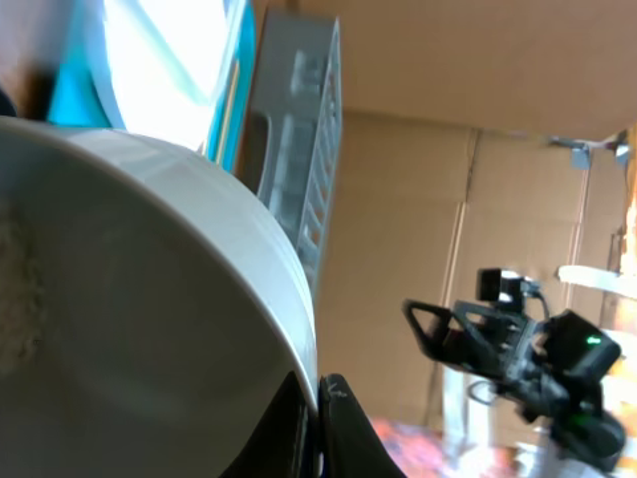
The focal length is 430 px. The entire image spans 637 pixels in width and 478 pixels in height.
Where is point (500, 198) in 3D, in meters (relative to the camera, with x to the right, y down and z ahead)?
(0.488, -0.108, 1.154)

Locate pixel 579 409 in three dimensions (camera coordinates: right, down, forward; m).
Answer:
(0.300, 0.196, 0.493)

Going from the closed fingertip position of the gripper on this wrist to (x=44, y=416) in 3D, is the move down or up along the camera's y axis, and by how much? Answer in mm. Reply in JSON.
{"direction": "down", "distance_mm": 21}

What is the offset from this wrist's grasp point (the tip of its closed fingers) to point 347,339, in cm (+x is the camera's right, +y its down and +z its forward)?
(7.7, 23.0, 104.5)

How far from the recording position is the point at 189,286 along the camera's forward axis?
0.136 metres

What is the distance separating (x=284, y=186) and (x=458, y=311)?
11.49 inches

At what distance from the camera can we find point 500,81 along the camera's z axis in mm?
891

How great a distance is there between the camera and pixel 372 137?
1178 mm

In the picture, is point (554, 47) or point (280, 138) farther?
point (554, 47)

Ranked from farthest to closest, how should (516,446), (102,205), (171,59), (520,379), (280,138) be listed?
(516,446) > (280,138) > (520,379) > (171,59) > (102,205)

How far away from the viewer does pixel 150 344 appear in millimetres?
143

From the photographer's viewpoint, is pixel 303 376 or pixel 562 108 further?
pixel 562 108

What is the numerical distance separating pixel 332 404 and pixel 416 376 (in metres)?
1.131

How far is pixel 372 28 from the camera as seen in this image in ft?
2.572

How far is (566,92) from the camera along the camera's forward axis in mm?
885

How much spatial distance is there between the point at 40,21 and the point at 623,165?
1.339 m

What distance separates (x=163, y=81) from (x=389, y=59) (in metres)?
0.655

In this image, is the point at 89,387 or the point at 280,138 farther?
the point at 280,138

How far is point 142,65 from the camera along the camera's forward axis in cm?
29.6

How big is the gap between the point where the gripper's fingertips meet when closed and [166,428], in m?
0.071

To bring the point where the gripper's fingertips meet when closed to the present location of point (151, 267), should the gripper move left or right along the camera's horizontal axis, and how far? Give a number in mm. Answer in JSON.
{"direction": "left", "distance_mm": 51}

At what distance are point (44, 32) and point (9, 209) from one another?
145 millimetres

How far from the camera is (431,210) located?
3.796 ft

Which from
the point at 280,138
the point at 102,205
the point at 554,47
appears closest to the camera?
the point at 102,205

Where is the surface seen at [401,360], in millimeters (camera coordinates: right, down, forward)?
(218, 319, 1132)

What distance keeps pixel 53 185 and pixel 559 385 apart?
1.812 feet

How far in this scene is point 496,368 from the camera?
1.447ft
